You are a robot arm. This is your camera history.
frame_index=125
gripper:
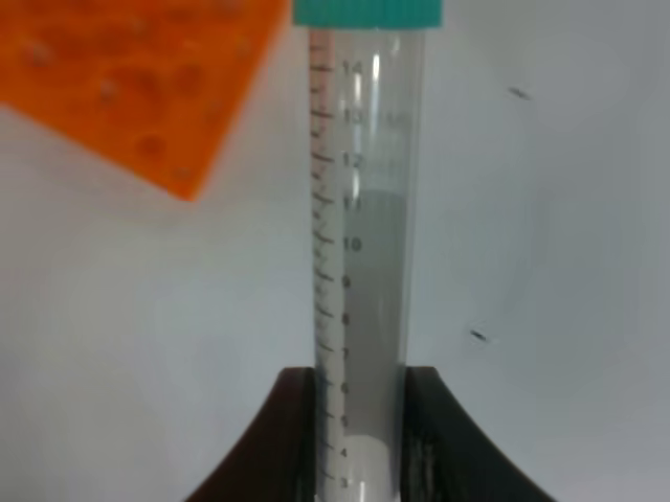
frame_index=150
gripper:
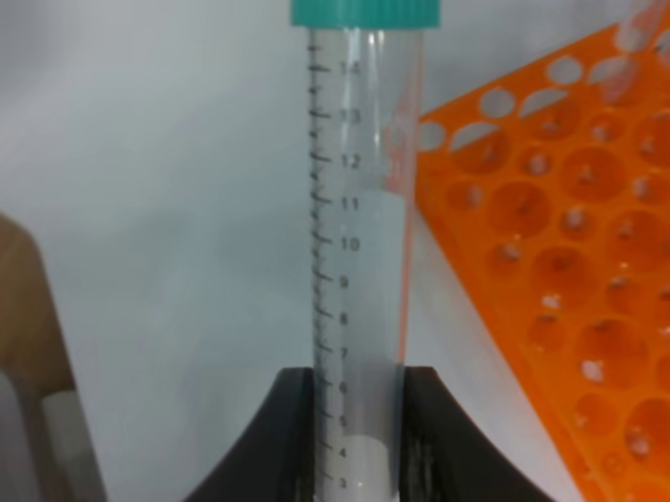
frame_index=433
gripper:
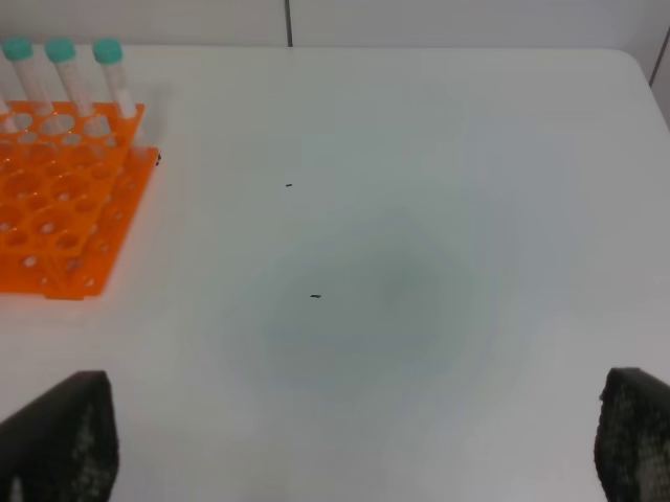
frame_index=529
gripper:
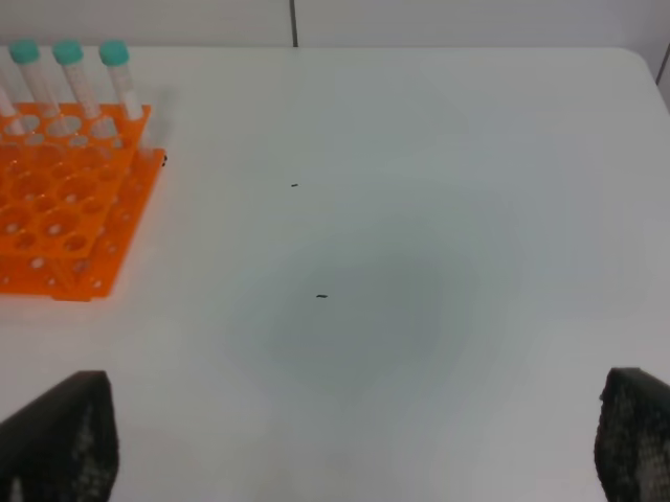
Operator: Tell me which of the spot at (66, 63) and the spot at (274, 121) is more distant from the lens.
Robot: It's the spot at (274, 121).
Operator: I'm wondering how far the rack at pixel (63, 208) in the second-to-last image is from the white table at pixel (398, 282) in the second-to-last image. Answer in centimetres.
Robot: roughly 24.8 cm
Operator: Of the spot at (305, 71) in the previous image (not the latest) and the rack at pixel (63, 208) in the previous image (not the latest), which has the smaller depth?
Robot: It looks like the rack at pixel (63, 208) in the previous image (not the latest) is nearer.
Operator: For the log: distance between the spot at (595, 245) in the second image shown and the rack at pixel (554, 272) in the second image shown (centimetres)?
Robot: About 2.2 cm, straight-line.
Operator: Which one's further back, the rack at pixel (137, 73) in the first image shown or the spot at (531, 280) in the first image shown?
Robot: It's the spot at (531, 280) in the first image shown.
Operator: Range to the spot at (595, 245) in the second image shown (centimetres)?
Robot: Approximately 29.8 cm.
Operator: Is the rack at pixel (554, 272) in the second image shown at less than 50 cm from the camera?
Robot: yes
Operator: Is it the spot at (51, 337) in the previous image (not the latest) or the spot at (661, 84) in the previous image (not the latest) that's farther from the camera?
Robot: the spot at (661, 84) in the previous image (not the latest)
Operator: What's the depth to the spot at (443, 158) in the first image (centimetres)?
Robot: Around 31.9 cm.
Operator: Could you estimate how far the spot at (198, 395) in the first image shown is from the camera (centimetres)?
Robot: Roughly 31.5 cm from the viewpoint.
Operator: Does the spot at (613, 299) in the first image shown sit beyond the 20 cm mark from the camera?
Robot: yes
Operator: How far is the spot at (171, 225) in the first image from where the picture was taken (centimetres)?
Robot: Depth: 31.7 cm.
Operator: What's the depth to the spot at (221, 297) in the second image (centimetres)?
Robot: Depth: 36.5 cm.
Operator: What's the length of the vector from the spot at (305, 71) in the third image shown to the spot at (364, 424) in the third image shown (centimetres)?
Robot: 40.3 cm or so.
